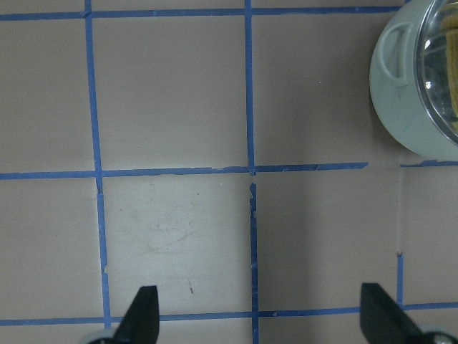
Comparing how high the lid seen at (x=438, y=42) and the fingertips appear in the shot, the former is higher.
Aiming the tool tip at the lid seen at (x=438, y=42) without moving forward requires 22.4 centimeters right and 18.3 centimeters up.
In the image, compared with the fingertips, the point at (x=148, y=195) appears higher.
